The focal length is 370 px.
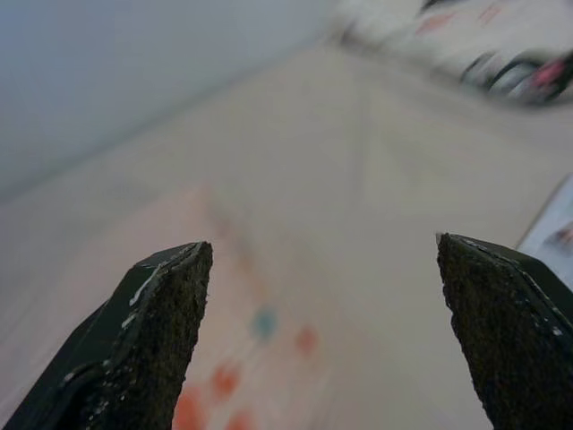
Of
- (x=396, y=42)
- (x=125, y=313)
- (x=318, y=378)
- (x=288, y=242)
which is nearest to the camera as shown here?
(x=125, y=313)

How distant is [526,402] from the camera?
0.067m

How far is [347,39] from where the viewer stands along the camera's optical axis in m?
0.849

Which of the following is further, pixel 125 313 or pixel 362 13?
pixel 362 13

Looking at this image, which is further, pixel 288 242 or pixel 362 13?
pixel 362 13

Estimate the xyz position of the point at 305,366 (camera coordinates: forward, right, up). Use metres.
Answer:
(0.332, 0.016, -0.135)

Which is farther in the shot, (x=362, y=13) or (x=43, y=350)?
(x=362, y=13)

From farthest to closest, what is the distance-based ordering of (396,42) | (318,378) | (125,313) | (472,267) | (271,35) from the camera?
(271,35) → (396,42) → (318,378) → (472,267) → (125,313)

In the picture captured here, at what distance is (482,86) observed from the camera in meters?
0.622

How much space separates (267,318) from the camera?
36.0cm

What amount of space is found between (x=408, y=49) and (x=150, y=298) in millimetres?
803

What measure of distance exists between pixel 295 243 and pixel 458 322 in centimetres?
44.4

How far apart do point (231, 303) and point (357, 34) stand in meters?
0.709

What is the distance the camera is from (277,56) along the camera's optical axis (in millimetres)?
915

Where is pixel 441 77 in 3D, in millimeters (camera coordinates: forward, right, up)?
(685, 288, 259)

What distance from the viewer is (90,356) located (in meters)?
0.059

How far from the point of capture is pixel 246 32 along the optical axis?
849mm

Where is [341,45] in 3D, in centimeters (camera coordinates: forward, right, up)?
(86.7, 12.7, 40.4)

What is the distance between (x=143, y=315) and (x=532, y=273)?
0.073m

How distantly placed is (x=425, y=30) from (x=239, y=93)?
16.26 inches

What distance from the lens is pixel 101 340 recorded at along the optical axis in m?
0.062

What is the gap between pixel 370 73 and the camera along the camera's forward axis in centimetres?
78.0

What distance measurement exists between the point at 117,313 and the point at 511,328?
7.5 cm
